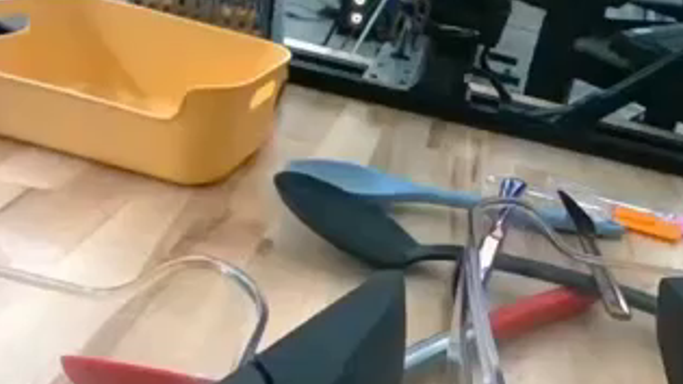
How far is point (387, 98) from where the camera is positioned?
0.78m

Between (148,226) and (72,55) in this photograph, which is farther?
(72,55)

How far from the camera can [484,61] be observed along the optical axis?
773mm

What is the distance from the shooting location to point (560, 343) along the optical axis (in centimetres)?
41.7

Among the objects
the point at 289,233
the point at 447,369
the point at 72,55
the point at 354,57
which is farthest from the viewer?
the point at 354,57

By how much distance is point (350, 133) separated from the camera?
67.2cm

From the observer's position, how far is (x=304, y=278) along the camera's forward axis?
446mm

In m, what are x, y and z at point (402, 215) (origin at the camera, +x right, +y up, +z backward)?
(0.049, -0.019, -0.552)

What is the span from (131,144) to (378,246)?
0.626 feet

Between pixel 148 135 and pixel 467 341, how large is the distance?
26.7 centimetres

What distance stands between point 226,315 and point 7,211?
0.523 ft

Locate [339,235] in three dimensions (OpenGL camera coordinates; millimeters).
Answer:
(1, -28, -463)

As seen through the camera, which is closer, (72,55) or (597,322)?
(597,322)

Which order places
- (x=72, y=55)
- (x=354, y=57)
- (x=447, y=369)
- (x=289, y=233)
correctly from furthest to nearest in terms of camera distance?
(x=354, y=57), (x=72, y=55), (x=289, y=233), (x=447, y=369)

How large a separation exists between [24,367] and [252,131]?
0.25 metres

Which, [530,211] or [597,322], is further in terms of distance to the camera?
[530,211]

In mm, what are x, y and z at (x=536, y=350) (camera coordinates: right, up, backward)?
(117, -95, -408)

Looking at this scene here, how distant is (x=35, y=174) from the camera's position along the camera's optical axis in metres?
0.51

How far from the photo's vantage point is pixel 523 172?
0.66 m

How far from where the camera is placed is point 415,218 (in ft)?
1.81

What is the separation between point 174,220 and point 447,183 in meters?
0.24

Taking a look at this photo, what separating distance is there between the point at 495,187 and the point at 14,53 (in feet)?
1.30

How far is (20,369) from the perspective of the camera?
1.141ft
